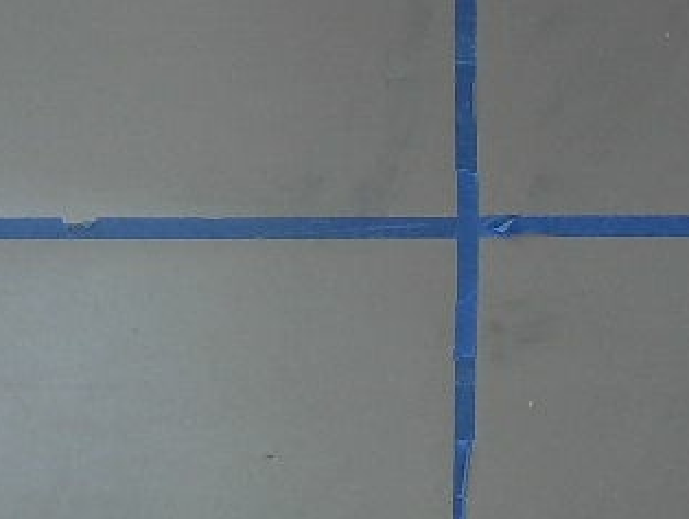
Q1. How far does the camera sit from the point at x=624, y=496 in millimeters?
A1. Close to 480mm.

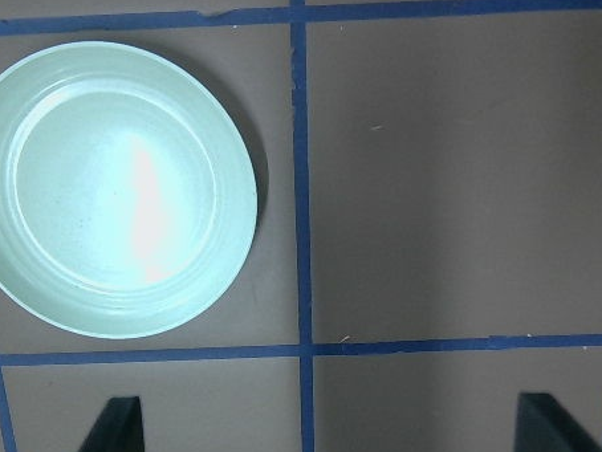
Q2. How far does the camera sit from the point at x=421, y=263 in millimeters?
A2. Close to 448mm.

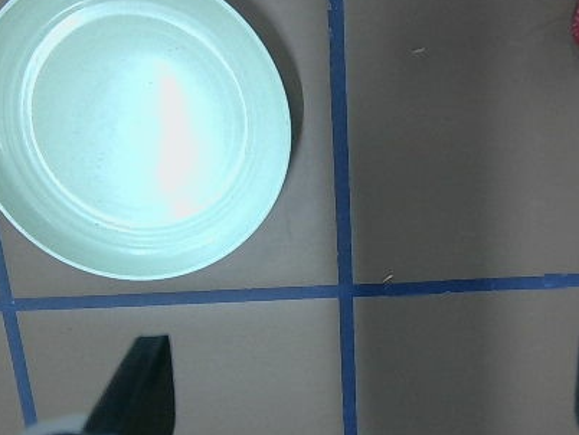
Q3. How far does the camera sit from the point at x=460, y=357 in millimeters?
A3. Close to 487mm.

